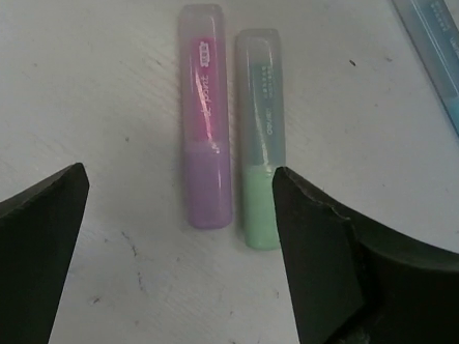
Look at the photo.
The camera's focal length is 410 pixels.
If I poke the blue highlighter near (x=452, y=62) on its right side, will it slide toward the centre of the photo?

Yes.

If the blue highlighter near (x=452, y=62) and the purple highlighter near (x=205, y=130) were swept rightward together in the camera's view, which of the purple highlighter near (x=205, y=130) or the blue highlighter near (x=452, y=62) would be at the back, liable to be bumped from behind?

The purple highlighter.

